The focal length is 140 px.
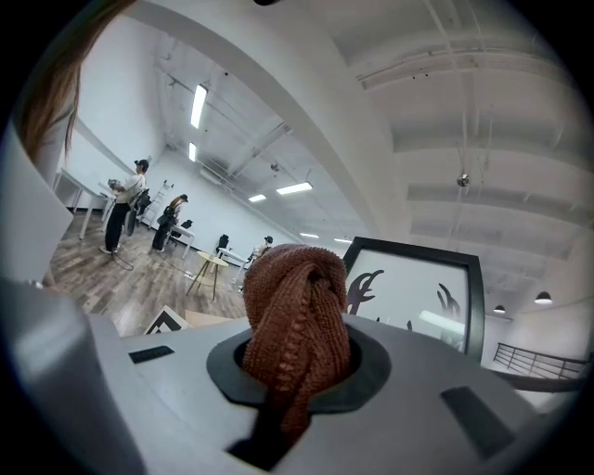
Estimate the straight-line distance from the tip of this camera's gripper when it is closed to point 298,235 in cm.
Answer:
713.2

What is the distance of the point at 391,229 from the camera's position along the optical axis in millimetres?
2402

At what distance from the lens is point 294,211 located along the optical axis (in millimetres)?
6679

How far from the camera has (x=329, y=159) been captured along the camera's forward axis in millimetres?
1154

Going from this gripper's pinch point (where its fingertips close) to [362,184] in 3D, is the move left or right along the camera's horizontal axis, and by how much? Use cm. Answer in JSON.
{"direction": "right", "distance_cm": 67.7}

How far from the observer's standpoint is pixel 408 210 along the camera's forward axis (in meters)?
3.203

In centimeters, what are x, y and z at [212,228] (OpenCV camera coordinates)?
(-413.0, -53.5, 585.4)

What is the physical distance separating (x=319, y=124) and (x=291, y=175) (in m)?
3.515

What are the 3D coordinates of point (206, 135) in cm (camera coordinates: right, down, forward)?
(-299.9, -330.5, 333.3)

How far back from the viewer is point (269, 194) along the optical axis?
606.5 centimetres

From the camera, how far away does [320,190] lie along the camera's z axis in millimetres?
4378

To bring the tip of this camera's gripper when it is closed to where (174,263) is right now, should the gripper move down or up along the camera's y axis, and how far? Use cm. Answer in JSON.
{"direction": "down", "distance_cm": 58.3}

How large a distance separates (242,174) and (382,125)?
5.279 m

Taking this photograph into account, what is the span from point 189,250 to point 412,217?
826.1 cm

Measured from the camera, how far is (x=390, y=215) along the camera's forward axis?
2246mm

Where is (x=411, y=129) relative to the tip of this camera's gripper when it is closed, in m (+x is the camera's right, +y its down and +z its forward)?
(1.749, -1.809, 1.417)

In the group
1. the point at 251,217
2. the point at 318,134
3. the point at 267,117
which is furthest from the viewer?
the point at 251,217

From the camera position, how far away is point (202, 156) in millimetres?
4502

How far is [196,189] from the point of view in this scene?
16.834 ft

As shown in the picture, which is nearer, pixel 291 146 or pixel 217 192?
pixel 291 146

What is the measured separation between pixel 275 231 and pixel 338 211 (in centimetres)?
381.9

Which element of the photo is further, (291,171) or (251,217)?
(251,217)

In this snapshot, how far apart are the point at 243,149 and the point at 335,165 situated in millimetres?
3791

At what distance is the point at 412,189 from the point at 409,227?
1.518 meters

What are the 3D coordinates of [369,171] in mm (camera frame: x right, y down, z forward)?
(829, -839, 1506)

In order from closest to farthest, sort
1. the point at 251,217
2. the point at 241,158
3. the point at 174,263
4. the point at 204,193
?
the point at 174,263 < the point at 241,158 < the point at 204,193 < the point at 251,217

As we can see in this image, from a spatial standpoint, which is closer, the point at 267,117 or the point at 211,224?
the point at 267,117
